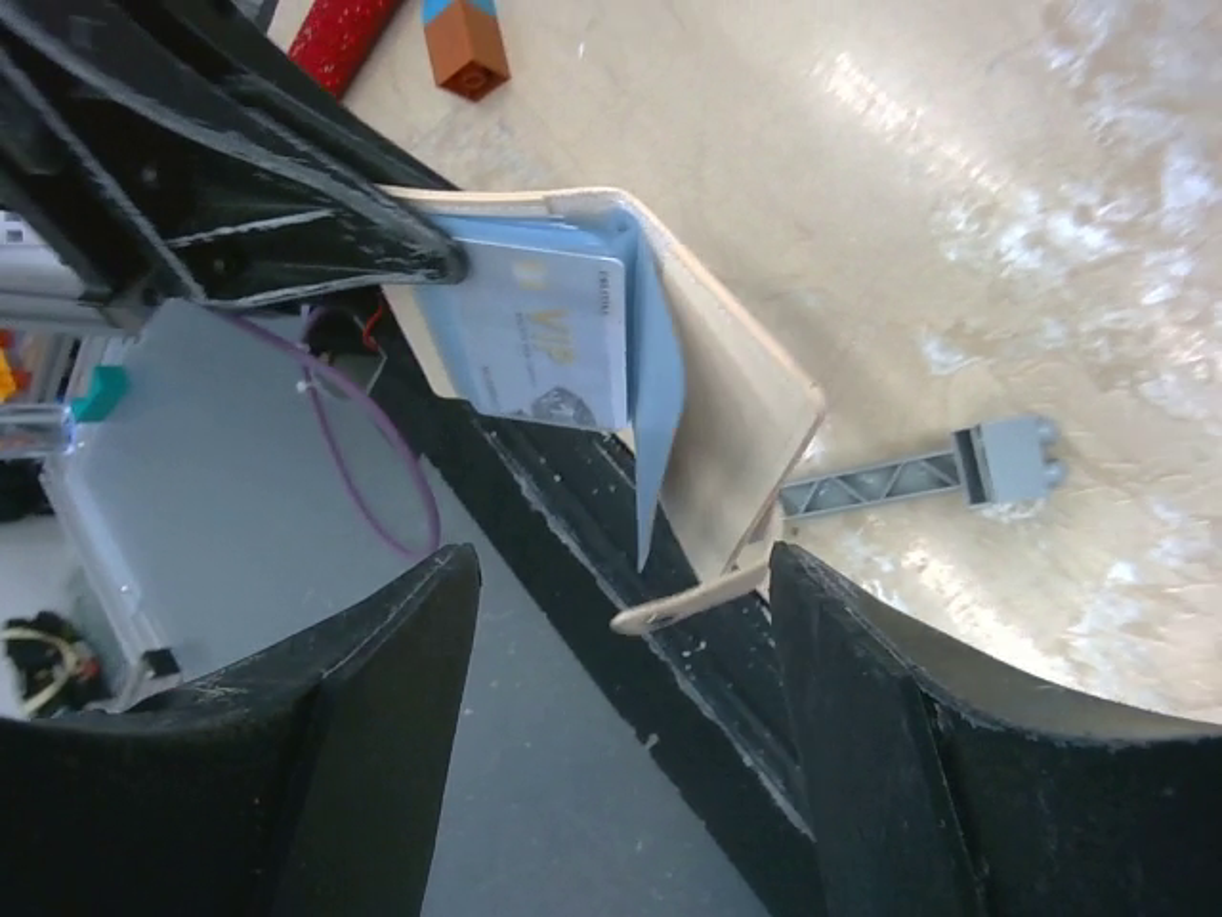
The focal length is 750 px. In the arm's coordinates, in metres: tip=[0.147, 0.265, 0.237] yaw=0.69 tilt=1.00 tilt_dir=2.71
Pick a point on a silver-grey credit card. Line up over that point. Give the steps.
Silver-grey credit card: pixel (545, 344)
Where the gripper would land: (756, 533)
Error right in the image ~ -0.066 m
Error up in the image ~ 0.055 m
Image right, in the arm's axes = (cos(yaw), sin(yaw)) = (cos(0.69), sin(0.69)) = (0.771, 0.637)
Image up, in the arm's axes = (-sin(yaw), cos(yaw)) = (-0.637, 0.771)
Move = error right * image right + error up * image up = -0.066 * (0.771, 0.637) + 0.055 * (-0.637, 0.771) = (-0.086, 0.000) m
Target = tip + move = (0.147, 0.265) + (-0.086, 0.000) = (0.061, 0.265) m
Length of the move = sqrt((-0.086)**2 + 0.000**2) = 0.086 m
Lined up before moving (within 0.02 m)? 0.086 >= 0.02, so no
